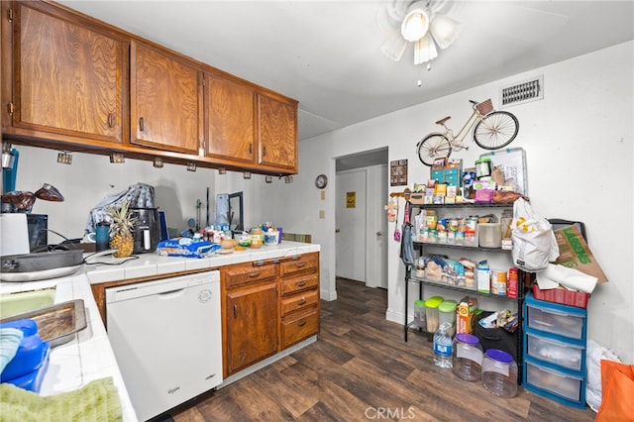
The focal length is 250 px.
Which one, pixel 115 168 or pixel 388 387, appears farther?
pixel 115 168

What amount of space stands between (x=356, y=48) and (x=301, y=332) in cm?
219

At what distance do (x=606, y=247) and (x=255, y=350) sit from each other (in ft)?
8.20

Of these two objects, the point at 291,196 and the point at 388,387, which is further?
the point at 291,196

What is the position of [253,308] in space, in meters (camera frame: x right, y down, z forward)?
(-0.46, 0.70, 1.81)

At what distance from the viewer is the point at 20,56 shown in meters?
1.28

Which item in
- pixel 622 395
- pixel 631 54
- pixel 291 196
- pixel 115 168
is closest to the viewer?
pixel 622 395

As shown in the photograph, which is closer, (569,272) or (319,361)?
(569,272)

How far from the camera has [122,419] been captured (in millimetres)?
420

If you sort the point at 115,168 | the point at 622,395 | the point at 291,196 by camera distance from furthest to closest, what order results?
1. the point at 291,196
2. the point at 115,168
3. the point at 622,395

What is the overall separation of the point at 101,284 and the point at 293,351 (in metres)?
1.50

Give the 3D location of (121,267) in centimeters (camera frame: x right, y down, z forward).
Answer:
(-102, 30, 131)

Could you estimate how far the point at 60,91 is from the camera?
1.39 metres

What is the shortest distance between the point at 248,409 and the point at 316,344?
86 centimetres

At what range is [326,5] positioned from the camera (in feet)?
4.39

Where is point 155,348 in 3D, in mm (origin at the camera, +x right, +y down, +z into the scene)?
(-885, 749, 1374)

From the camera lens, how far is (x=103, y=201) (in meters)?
2.07

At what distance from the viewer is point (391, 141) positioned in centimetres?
279

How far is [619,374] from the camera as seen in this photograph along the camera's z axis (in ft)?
3.90

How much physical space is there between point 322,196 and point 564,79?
250 cm

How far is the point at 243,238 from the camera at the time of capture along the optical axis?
6.93 ft

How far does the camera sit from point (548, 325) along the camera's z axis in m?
1.66

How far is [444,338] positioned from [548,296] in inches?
30.3
